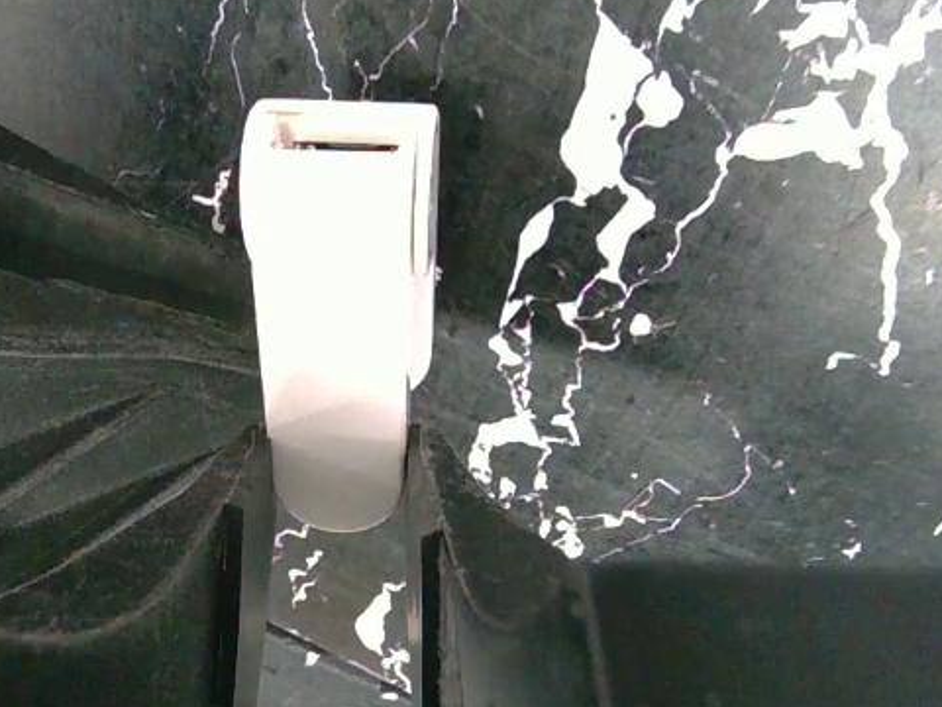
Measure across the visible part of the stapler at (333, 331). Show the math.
Physical size ~ 6.8 cm
Edge pixels: (328, 530), (340, 102)
Size in pixels = sqrt((340 - 328)**2 + (530 - 102)**2) = 428 px
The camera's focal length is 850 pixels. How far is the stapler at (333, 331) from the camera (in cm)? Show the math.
Depth = focal length * physical size / size in pixels = 850 * 6.8 / 428 = 13.5 cm
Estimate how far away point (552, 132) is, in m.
0.151
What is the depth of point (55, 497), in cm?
14.8
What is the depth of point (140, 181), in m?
0.188
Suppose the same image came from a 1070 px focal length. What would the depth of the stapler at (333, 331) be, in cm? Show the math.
Depth = focal length * physical size / size in pixels = 1070 * 6.8 / 428 = 17.0 cm
